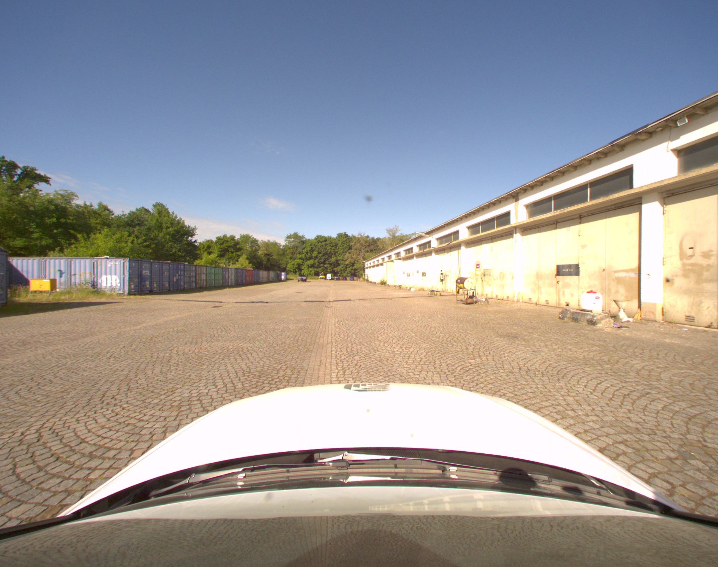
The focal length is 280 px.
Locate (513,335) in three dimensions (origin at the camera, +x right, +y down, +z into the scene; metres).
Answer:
(3.71, 1.24, 6.69)

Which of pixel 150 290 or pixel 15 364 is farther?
pixel 150 290

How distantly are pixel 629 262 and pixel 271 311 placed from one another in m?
13.2

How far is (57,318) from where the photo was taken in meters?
10.00

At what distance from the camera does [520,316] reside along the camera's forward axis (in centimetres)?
957

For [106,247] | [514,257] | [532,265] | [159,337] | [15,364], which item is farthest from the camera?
[106,247]

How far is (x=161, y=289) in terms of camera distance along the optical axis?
23.3 meters

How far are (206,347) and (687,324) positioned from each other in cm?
1209

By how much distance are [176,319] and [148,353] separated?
5.52 meters

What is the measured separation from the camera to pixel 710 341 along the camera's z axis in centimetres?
574

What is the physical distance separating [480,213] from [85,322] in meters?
19.4

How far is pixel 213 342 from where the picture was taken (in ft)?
21.1

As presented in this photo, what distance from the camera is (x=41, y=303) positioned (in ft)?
48.0

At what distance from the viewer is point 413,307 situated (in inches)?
515

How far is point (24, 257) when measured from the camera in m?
18.5

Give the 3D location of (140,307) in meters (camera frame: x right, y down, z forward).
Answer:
(-10.48, 1.13, 13.67)

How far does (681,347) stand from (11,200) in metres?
53.8

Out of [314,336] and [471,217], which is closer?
[314,336]

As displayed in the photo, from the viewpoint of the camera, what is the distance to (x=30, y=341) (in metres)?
6.82

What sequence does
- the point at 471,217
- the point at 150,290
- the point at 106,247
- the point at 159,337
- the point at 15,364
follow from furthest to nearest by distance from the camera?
the point at 106,247, the point at 150,290, the point at 471,217, the point at 159,337, the point at 15,364

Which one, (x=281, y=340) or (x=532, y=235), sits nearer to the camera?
(x=281, y=340)

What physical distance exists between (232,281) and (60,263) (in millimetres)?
22033

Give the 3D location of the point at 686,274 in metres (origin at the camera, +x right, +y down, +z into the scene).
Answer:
(8.79, -0.22, 7.36)
